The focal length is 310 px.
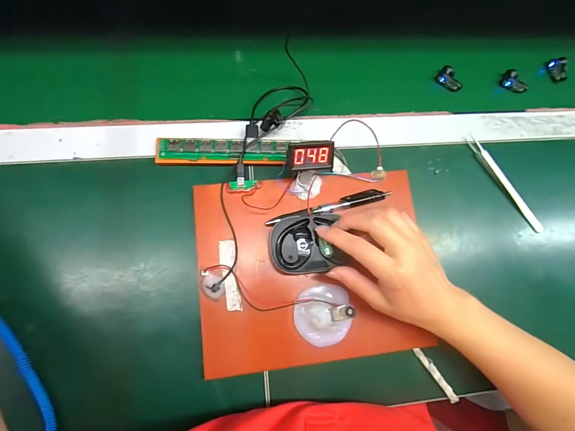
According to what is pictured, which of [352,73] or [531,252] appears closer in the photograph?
[531,252]

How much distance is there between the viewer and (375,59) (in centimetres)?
54.9

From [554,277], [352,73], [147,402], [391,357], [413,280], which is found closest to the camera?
[413,280]

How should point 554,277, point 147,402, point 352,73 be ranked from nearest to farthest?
point 147,402 → point 554,277 → point 352,73

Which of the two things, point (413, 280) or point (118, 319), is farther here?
point (118, 319)

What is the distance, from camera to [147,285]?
333mm

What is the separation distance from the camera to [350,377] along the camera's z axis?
0.345m

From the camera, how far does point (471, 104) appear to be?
0.528 meters

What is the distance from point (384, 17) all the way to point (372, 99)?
0.132 metres

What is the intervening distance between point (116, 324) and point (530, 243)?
495 mm

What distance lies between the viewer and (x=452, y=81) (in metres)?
0.407

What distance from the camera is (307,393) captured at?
33.7cm

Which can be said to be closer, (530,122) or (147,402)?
(147,402)

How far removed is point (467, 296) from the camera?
302mm

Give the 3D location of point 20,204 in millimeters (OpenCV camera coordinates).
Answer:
(-283, -11, 326)

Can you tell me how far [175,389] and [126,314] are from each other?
0.093 m

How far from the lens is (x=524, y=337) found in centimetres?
30.9

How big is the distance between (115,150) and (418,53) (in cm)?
50.3

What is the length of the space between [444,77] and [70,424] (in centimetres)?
57.8

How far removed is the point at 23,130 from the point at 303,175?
31.9 centimetres

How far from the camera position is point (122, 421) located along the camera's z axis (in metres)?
0.304

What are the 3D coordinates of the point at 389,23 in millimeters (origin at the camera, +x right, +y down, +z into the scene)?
(170, -320, 513)

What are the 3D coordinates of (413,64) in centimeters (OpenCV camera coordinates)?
(22.2, -26.6, 54.2)
